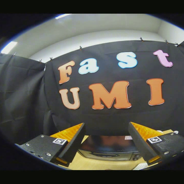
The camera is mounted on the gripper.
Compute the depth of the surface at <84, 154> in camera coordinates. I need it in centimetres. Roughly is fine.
36 cm

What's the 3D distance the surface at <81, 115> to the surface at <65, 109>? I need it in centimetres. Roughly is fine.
24 cm

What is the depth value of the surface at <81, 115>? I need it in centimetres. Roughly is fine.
81 cm

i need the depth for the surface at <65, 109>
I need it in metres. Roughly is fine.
0.93 m

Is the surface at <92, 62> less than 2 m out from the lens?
Yes

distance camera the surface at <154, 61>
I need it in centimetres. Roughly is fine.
55 cm

